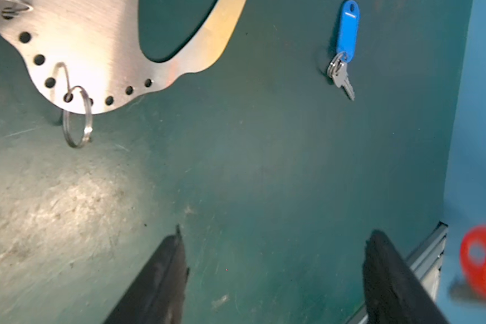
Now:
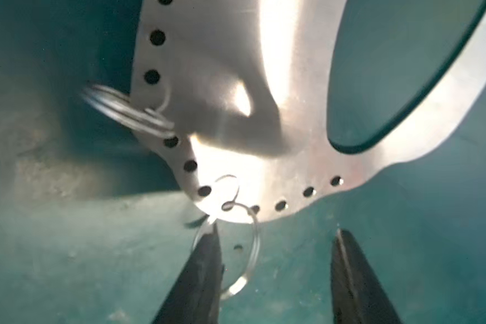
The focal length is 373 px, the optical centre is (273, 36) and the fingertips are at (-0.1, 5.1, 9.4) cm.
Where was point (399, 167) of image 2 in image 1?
[193, 77]
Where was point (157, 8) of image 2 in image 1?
out of view
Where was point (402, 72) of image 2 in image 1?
[185, 12]
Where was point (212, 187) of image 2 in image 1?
[55, 79]
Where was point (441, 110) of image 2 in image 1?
[212, 36]
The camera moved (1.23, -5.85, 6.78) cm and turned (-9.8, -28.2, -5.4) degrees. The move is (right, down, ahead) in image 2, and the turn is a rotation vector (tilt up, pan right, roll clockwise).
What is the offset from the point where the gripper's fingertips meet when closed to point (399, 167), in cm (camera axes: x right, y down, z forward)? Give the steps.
Same point in image 1: (193, 77)
Lens distortion: small
Corrected for the turn = (193, 77) rotated by (9.8, 28.2, 5.4) degrees = (380, 13)
Parallax in y = 13 - 167 = -154 px
Pixels from centre = 13 - 36 = -23 px
Depth = (focal length * move down - pixels from centre * move ahead) / parallax = (373 * (-5.85) - (-23) * 6.78) / (-154) = (-2182.05 - (-155.94)) / (-154) = -2026.11 / (-154) = 13.2 cm
Right of the camera ~ 4.4 cm
Down from the camera ~ 4.2 cm
Offset = (right, down, depth) - fingertips = (4.4, 4.2, 13.2) - (-0.1, 5.1, 9.4) = (4.5, -0.9, 3.8) cm
Between the fingers? no
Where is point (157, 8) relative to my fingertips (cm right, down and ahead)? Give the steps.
Same point in image 1: out of view, so can't triangulate
Estimated depth ~ 8.8 cm
Right of the camera = (x - centre x) * depth / focal length = (157 - 273) * 8.8 / 373 = -2.7 cm
Down from the camera = (y - centre y) * depth / focal length = (8 - 36) * 8.8 / 373 = -0.7 cm
Offset = (right, down, depth) - fingertips = (-2.7, -0.7, 8.8) - (-0.1, 5.1, 9.4) = (-2.6, -5.8, -0.6) cm
Between the fingers? no
